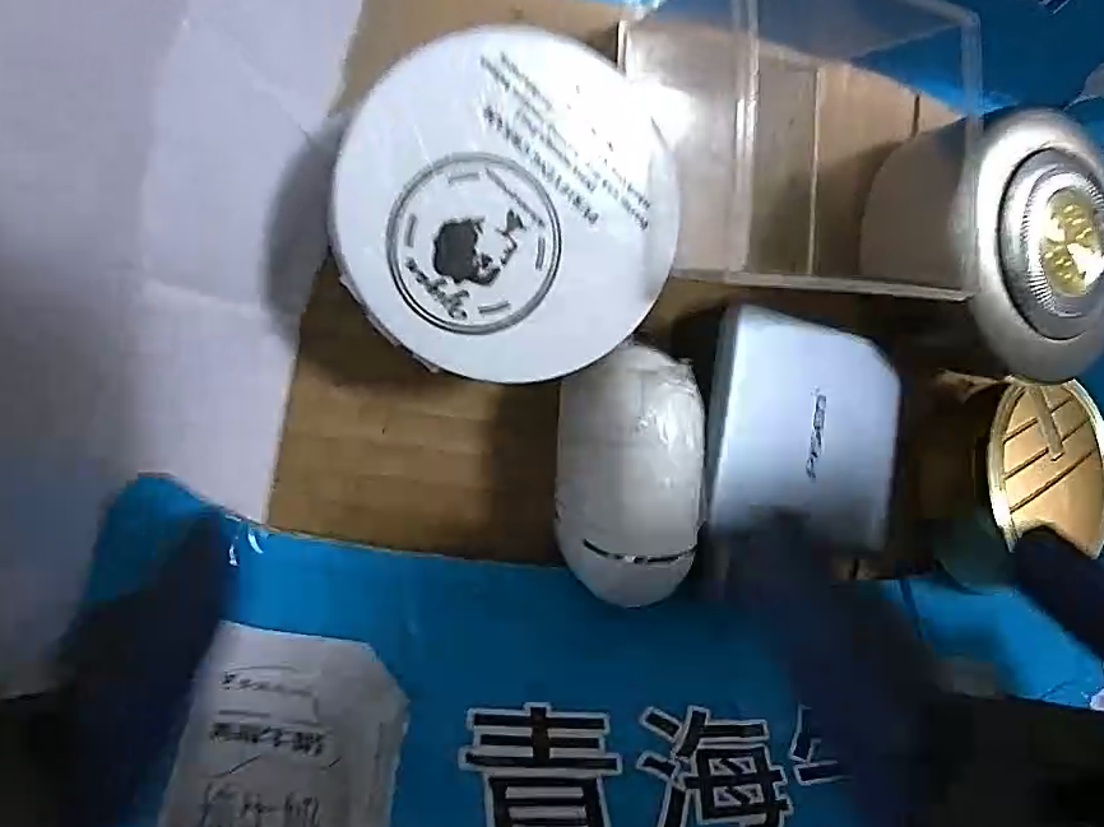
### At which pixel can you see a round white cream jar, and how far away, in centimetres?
(505, 223), 14.4 centimetres

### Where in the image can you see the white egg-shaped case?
(632, 472)

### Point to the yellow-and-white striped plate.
I don't see a yellow-and-white striped plate.

